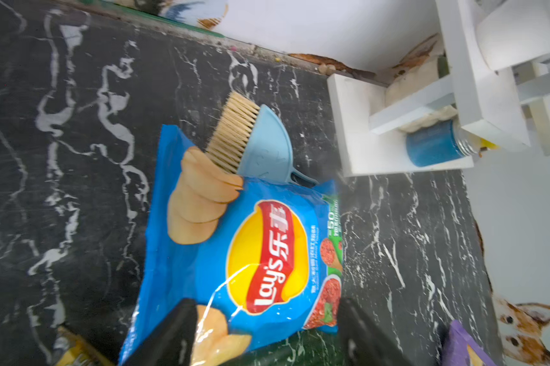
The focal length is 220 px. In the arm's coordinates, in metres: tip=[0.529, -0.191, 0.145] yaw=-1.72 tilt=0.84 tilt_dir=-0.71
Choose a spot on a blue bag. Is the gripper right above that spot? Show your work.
Blue bag: at (240, 253)
Spot straight below the gripper: (232, 289)
Error right in the picture ≈ 0.004 m
Error up in the picture ≈ 0.020 m
Picture right, in the arm's axes = (cos(yaw), sin(yaw)) = (cos(-1.72), sin(-1.72)) = (-0.149, -0.989)
Picture up, in the arm's axes = (-sin(yaw), cos(yaw)) = (0.989, -0.149)
Move = error right × picture right + error up × picture up = 0.004 × (-0.149, -0.989) + 0.020 × (0.989, -0.149) = (0.019, -0.007) m
New position = tip + move = (0.529, -0.191) + (0.019, -0.007) = (0.548, -0.198) m
Distance to move = √(0.019² + (-0.007)²) = 0.02025 m
Lined up (within 0.02 m)? 0.02025 ≥ 0.02, so no
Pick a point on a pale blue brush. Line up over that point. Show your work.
Pale blue brush: at (267, 143)
Spot straight below the gripper: (232, 289)
Error right in the picture ≈ 0.070 m
Error up in the picture ≈ 0.133 m
Picture right, in the arm's axes = (cos(yaw), sin(yaw)) = (cos(-1.72), sin(-1.72)) = (-0.149, -0.989)
Picture up, in the arm's axes = (-sin(yaw), cos(yaw)) = (0.989, -0.149)
Move = error right × picture right + error up × picture up = 0.070 × (-0.149, -0.989) + 0.133 × (0.989, -0.149) = (0.121, -0.089) m
New position = tip + move = (0.529, -0.191) + (0.121, -0.089) = (0.650, -0.280) m
Distance to move = √(0.121² + (-0.089)²) = 0.150 m
Lined up before the move (within 0.02 m)? 0.150 ≥ 0.02, so no
